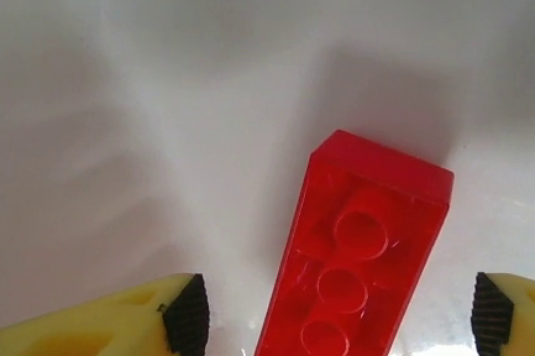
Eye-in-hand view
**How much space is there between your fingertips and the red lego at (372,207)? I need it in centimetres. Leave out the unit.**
2.0

